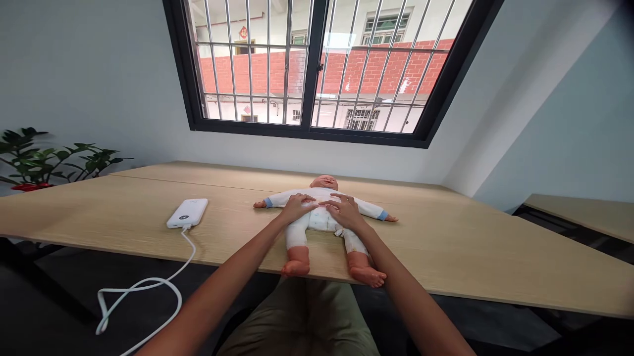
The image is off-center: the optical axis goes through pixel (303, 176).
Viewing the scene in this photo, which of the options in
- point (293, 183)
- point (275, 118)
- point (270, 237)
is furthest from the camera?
point (275, 118)

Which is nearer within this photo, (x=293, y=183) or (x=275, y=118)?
(x=293, y=183)

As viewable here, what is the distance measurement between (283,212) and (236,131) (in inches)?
31.22

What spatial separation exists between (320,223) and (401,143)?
0.93 meters

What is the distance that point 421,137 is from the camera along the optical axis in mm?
913

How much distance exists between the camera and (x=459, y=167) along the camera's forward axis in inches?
35.22

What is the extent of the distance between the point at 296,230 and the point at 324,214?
9.8 cm

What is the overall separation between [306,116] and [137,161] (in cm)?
150.3

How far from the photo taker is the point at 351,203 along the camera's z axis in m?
0.44

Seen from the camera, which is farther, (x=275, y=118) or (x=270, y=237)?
(x=275, y=118)

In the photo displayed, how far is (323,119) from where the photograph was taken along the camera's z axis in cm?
436.9

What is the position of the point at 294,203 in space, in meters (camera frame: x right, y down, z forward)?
(-0.023, 0.095, 0.421)

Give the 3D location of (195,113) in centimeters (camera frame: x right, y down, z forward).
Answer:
(-63.6, -50.2, 92.7)

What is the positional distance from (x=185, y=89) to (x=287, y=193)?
980mm

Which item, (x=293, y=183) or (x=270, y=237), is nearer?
(x=270, y=237)

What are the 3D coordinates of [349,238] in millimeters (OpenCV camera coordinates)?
(112, 196, 377)

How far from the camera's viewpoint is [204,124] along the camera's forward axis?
93.9 cm

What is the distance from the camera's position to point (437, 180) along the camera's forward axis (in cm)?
97.3

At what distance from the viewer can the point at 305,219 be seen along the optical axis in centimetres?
41.5

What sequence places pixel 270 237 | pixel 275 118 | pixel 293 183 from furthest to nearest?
pixel 275 118 → pixel 293 183 → pixel 270 237

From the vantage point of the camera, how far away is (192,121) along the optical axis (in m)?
0.95

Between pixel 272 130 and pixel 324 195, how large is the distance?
609mm

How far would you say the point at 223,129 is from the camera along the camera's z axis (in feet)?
3.08
